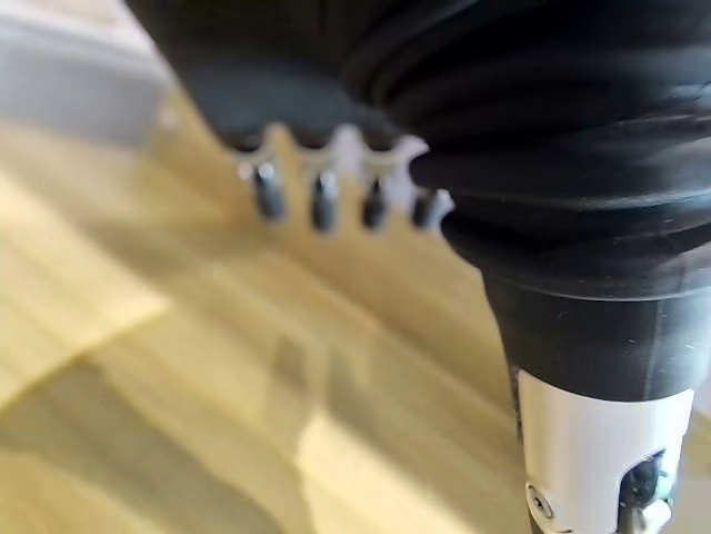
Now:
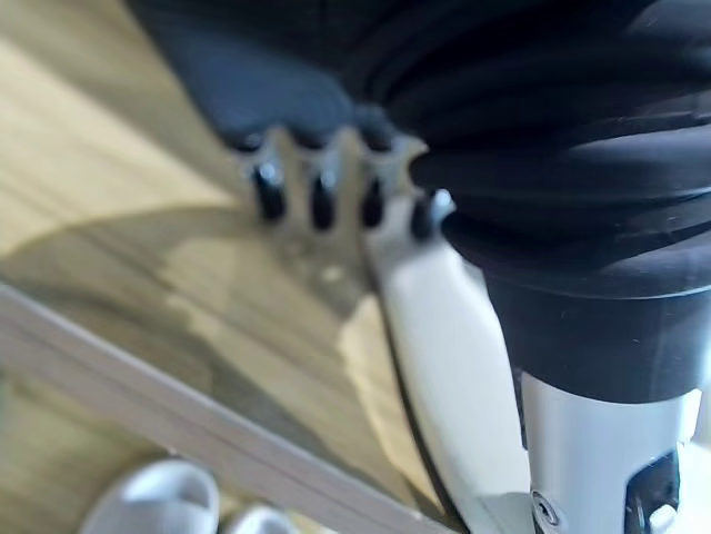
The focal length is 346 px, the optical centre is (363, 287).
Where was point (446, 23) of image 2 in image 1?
on the gripper
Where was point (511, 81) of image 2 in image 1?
on the gripper
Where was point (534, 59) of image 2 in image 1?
on the gripper
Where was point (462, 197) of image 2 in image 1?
on the gripper
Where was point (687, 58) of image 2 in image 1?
on the gripper
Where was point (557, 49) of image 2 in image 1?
on the gripper
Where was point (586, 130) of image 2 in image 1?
on the gripper
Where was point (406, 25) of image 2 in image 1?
on the gripper
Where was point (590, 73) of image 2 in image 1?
on the gripper
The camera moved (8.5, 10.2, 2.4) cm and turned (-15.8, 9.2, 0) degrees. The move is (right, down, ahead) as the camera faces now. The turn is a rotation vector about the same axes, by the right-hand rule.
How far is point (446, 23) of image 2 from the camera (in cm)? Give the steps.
Same point in image 1: it moves with the camera, so can't triangulate
Depth ≈ 5.9 cm
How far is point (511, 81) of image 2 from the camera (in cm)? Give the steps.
Same point in image 1: it moves with the camera, so can't triangulate
Depth ≈ 6.1 cm
